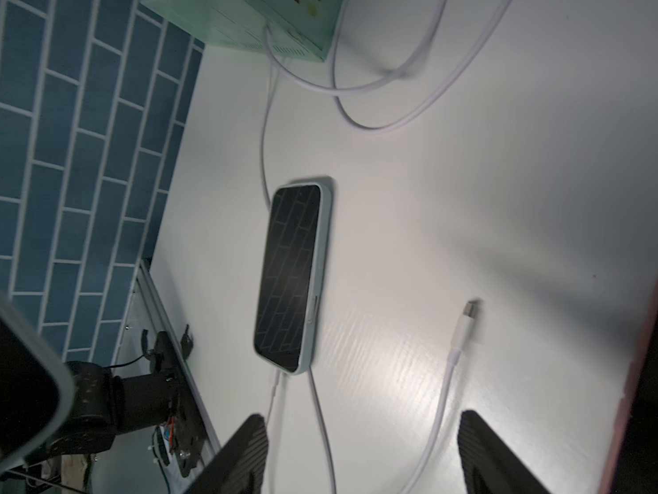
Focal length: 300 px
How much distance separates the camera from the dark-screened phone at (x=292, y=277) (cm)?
25.6 centimetres
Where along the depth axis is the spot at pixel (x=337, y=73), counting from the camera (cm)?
25.9 centimetres
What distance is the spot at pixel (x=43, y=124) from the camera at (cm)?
46.7 centimetres
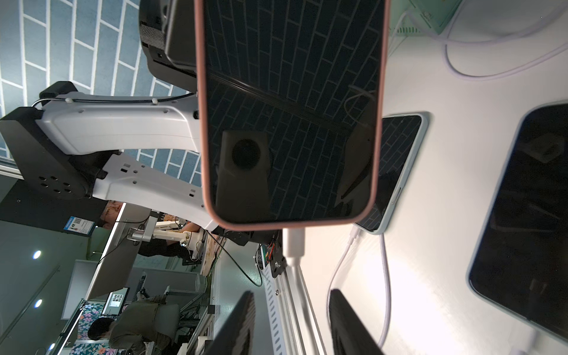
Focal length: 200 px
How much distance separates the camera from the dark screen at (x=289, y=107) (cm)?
7.8 centimetres
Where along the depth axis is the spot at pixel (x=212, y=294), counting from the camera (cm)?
75.6 centimetres
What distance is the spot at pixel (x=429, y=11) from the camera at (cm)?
24.2 centimetres
